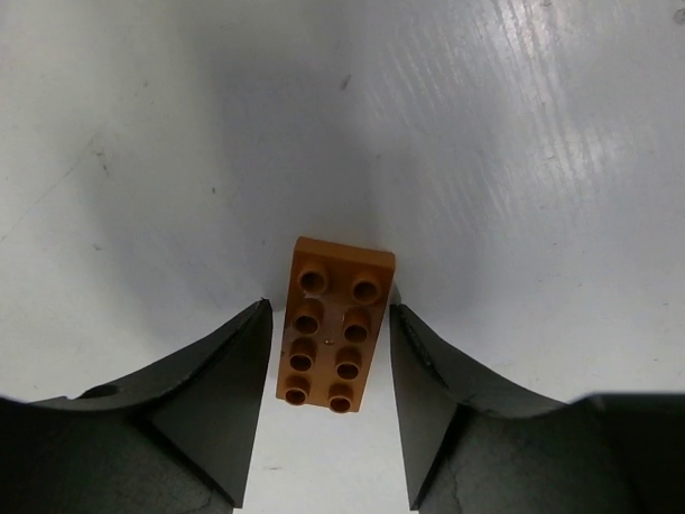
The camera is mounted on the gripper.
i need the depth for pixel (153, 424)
About 6.1 cm from the camera.
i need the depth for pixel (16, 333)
About 16.6 cm from the camera.
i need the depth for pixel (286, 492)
About 20.2 cm from the camera.
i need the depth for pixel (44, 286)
About 15.5 cm from the camera.
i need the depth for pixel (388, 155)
About 12.4 cm from the camera.
